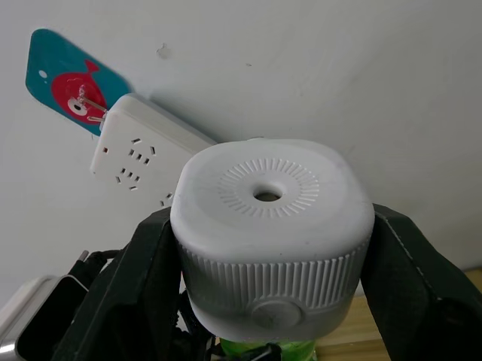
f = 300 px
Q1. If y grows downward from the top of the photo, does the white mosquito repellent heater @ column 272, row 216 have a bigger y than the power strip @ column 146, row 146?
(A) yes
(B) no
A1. (A) yes

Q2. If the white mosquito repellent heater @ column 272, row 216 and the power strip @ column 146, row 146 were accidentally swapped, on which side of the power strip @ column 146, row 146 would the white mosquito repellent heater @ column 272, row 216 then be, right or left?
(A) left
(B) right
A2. (A) left

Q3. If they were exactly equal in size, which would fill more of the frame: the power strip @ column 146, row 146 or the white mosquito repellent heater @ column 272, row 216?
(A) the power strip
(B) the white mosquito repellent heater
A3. (B) the white mosquito repellent heater

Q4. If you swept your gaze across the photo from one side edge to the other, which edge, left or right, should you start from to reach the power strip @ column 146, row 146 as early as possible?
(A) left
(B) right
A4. (A) left

